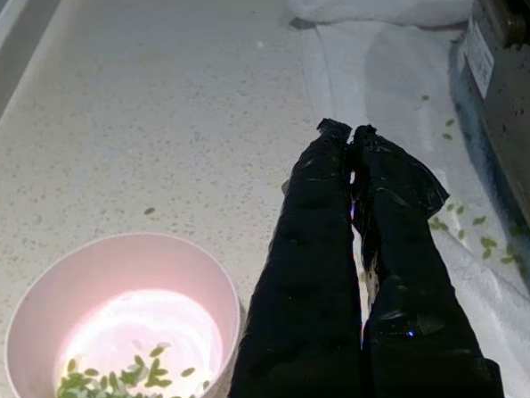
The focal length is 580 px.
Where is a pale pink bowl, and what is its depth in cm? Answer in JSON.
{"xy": [135, 293], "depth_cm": 35.2}
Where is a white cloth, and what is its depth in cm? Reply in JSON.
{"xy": [381, 65], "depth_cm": 51.6}
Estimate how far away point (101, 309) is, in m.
0.346
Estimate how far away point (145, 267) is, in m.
0.346
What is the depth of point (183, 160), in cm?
44.1
